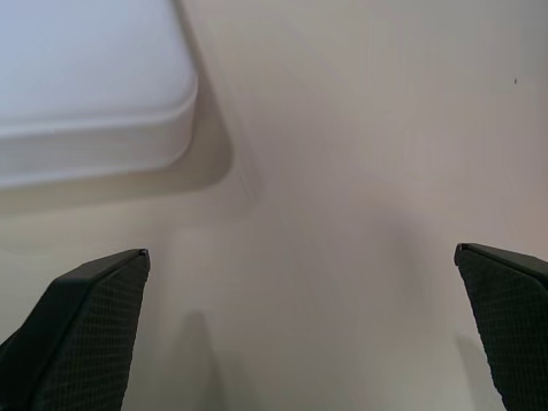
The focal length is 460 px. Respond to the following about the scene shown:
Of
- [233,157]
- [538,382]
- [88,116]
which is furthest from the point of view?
[233,157]

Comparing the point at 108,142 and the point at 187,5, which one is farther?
the point at 187,5

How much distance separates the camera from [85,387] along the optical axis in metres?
0.066

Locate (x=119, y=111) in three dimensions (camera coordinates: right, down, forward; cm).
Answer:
(-3.8, -2.3, 11.2)

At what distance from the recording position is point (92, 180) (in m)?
0.134

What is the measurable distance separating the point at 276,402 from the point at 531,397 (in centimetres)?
6.1

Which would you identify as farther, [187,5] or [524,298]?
[187,5]

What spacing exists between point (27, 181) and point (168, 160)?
0.128ft

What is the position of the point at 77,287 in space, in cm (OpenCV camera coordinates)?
(-3.1, 1.3, 7.1)

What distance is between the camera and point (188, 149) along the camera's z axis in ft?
0.483

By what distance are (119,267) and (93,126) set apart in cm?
4.3

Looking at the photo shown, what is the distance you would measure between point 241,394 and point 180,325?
24 mm

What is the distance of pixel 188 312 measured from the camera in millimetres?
121

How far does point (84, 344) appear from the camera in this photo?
6.6 centimetres

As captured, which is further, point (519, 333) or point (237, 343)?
point (237, 343)

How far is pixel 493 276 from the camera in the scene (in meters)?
0.086

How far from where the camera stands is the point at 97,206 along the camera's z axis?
0.429 feet

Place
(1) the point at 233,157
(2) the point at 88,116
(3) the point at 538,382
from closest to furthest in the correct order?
(3) the point at 538,382, (2) the point at 88,116, (1) the point at 233,157

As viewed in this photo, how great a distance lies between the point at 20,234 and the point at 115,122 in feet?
0.139

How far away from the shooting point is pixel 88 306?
6.9 centimetres

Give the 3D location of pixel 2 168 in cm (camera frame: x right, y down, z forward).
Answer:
(-7.0, -0.9, 11.5)

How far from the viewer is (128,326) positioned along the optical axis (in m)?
0.086

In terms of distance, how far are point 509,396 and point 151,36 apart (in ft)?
0.395
